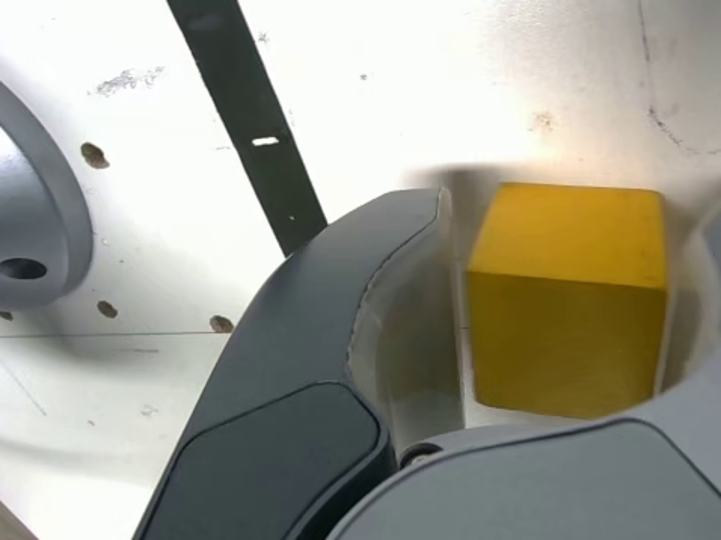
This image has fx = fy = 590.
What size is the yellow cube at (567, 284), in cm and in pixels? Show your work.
Real size ≈ 5.4 cm
Edge pixels: (561, 415), (572, 187)
Size in the image = √((572 − 561)² + (415 − 187)²) = 228 px
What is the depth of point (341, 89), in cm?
14.9
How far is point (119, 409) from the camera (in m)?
0.263
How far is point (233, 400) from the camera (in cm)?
7.5
